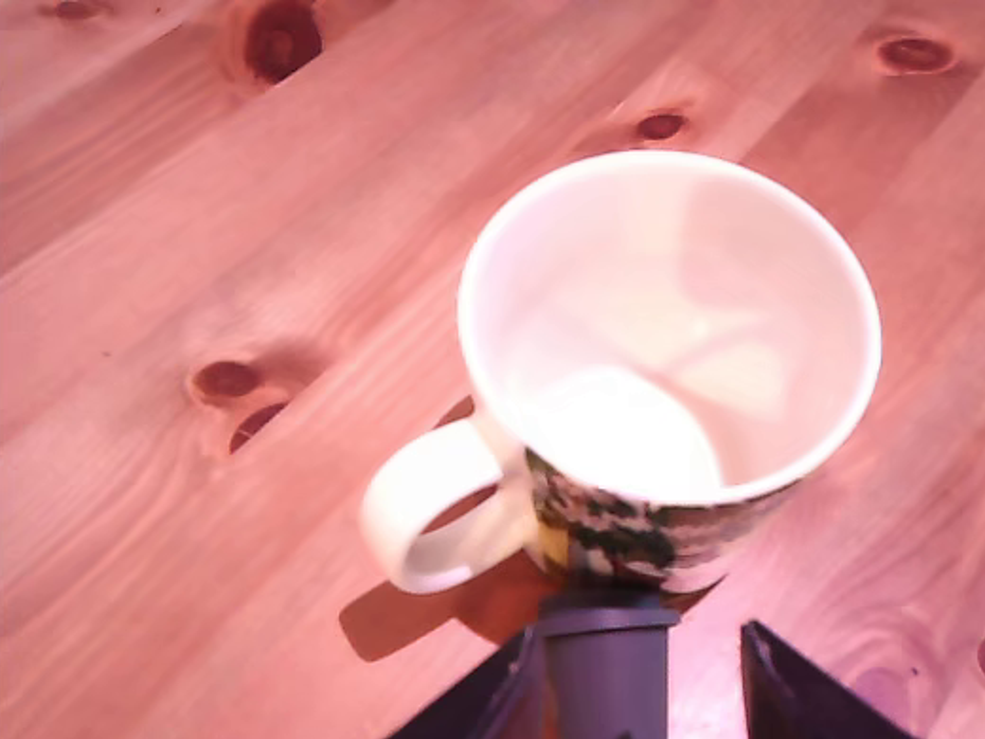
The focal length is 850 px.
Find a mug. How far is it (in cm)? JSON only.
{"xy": [671, 323], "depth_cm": 22.3}
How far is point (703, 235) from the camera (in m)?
0.20
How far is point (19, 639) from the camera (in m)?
0.20
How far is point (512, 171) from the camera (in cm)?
28.4
